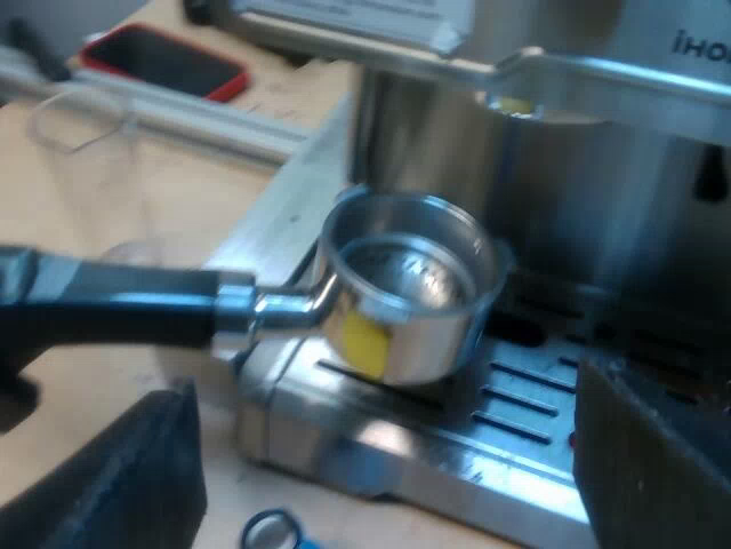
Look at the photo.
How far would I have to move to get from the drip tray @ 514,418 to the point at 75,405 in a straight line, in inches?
9.2

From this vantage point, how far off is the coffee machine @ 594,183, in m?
0.337

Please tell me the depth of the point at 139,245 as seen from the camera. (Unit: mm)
422

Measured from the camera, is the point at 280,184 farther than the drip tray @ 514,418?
Yes

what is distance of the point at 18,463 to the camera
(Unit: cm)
35.5

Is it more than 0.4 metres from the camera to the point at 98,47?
Yes

